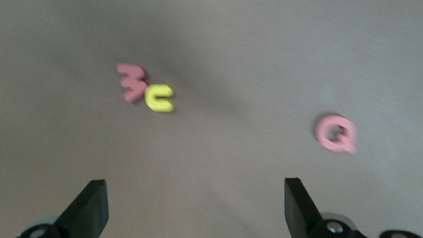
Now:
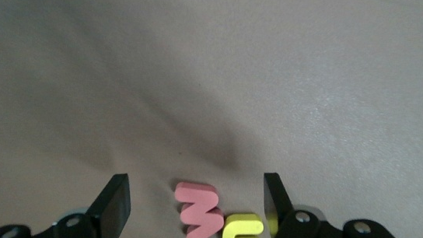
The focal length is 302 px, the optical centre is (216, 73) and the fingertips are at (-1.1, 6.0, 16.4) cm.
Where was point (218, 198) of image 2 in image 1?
[144, 73]
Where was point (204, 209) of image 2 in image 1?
[135, 79]
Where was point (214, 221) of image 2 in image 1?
[141, 87]
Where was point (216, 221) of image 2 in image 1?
[143, 87]
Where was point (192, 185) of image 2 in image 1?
[128, 64]
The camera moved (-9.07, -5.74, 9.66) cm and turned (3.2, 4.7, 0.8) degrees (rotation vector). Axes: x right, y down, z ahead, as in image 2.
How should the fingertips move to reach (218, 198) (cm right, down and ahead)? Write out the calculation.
Match in image 1: (144, 73)
Lens distortion: small
Without the rotation = (144, 73) rotated by (-3.2, -4.7, -0.8) degrees = (117, 91)
Shift in y = 91 − 198 = -107 px
Pixels from centre = 91 − 73 = 18 px
Depth = (focal length × move down − pixels from centre × move ahead) / shift = (302 × (-5.74) − 18 × 9.66) / (-107) = (-1733.48 − 173.88) / (-107) = -1907.36 / (-107) = 17.8 cm
Right of the camera = (x − centre x) × depth / focal length = (218 − 216) × 17.8 / 302 = 0.1 cm
Down from the camera = (y − centre y) × depth / focal length = (198 − 73) × 17.8 / 302 = 7.4 cm
From the fingertips = (right, down, depth) − fingertips = (0.1, 7.4, 17.8) − (-1.1, 6.0, 16.4) = (1.2, 1.4, 1.4) cm
Between the fingers? maybe
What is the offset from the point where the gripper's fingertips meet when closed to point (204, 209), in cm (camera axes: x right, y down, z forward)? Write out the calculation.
Match in image 1: (135, 79)
Lens distortion: small
Without the rotation = (135, 79) rotated by (-3.2, -4.7, -0.8) degrees = (108, 98)
Shift in y = 98 − 209 = -111 px
Pixels from centre = 98 − 73 = 25 px
Depth = (focal length × move down − pixels from centre × move ahead) / shift = (302 × (-5.74) − 25 × 9.66) / (-111) = (-1733.48 − 241.5) / (-111) = -1974.98 / (-111) = 17.8 cm
Right of the camera = (x − centre x) × depth / focal length = (204 − 216) × 17.8 / 302 = -0.7 cm
Down from the camera = (y − centre y) × depth / focal length = (209 − 73) × 17.8 / 302 = 8.0 cm
From the fingertips = (right, down, depth) − fingertips = (-0.7, 8.0, 17.8) − (-1.1, 6.0, 16.4) = (0.4, 2.0, 1.4) cm
Between the fingers? no
